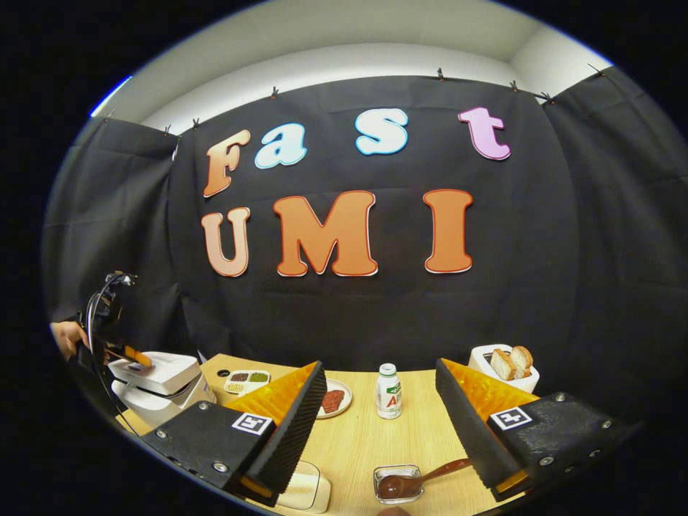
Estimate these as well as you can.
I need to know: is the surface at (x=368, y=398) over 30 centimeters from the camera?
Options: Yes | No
Yes
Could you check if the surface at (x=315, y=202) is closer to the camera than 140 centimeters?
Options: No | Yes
Yes
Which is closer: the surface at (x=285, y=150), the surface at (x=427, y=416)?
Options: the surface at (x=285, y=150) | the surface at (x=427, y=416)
the surface at (x=427, y=416)
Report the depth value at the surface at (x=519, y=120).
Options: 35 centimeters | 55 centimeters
55 centimeters
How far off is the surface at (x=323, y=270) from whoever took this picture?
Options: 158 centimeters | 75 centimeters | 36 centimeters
75 centimeters
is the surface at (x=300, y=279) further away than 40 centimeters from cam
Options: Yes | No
Yes
